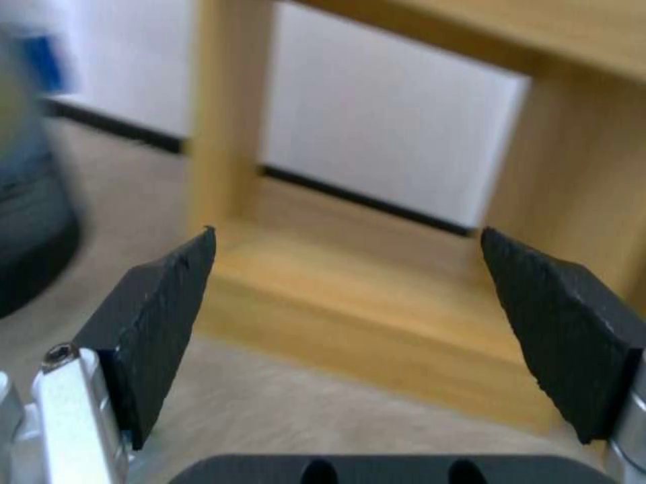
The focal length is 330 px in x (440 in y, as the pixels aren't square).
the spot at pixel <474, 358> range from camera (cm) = 48.1
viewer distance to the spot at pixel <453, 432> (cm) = 47.7
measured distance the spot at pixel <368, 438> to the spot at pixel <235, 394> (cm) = 18.6
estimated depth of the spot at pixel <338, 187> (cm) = 104.9
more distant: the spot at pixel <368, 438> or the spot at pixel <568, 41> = spot at pixel <368, 438>
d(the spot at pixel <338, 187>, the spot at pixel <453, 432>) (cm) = 68.0
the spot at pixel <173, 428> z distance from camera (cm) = 39.1
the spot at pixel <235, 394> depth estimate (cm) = 44.6
